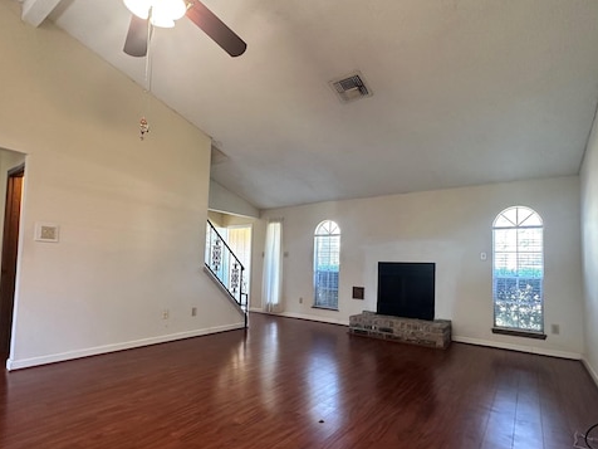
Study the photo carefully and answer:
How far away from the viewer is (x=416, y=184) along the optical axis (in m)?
6.05

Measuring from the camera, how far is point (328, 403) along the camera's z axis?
2743 mm

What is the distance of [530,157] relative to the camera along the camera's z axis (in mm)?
4742

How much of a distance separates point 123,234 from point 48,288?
3.52ft

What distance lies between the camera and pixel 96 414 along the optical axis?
2356 millimetres

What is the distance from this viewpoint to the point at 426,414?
2616 mm

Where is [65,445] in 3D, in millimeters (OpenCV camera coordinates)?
(-1504, 1427, 1921)

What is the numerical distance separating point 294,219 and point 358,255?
1954mm

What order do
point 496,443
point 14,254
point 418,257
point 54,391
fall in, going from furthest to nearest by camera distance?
point 418,257, point 14,254, point 54,391, point 496,443

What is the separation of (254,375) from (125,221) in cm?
267

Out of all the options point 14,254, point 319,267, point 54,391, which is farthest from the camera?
point 319,267

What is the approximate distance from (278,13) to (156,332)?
4.26 metres

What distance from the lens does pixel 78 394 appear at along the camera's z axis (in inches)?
107

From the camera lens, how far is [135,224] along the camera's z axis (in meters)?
4.44

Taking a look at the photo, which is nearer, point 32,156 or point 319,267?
point 32,156

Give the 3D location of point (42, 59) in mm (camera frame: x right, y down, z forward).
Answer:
(-2904, -1828, 3730)

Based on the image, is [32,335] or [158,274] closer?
[32,335]

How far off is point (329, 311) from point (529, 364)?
3695mm

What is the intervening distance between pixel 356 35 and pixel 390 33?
0.31 m

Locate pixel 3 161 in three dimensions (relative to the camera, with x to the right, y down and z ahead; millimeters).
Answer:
(-4135, -853, 4473)

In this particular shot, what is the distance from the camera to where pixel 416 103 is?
13.2 ft

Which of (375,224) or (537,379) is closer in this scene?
(537,379)

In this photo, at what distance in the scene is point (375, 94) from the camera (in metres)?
4.00
